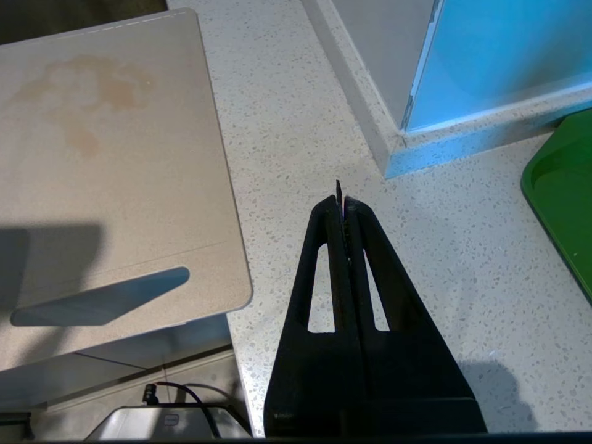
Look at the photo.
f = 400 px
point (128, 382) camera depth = 110 centimetres
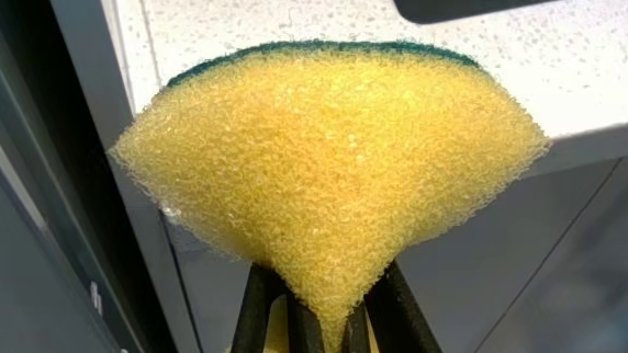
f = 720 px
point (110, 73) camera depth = 29 centimetres
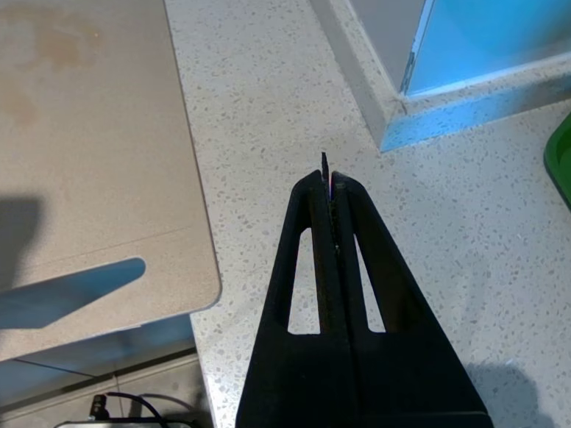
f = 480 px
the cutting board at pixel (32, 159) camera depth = 38 centimetres
